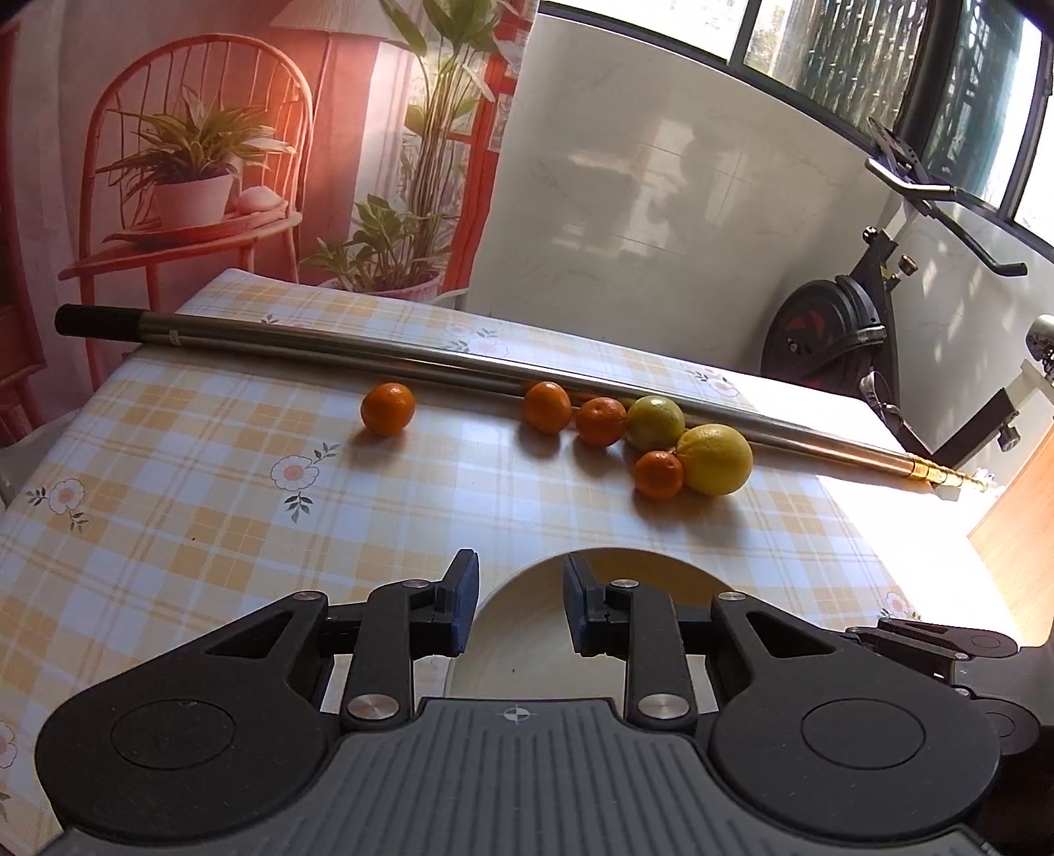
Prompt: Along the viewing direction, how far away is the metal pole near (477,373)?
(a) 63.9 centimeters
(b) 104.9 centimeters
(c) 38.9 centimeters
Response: c

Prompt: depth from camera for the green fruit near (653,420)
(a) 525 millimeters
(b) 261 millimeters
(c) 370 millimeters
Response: c

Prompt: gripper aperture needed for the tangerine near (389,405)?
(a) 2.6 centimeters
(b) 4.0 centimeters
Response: b

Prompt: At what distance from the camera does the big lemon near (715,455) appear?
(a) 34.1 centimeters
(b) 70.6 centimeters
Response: a

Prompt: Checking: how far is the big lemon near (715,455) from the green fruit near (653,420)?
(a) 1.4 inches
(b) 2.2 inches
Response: b

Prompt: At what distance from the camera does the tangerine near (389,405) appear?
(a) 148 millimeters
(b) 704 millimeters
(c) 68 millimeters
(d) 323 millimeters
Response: d

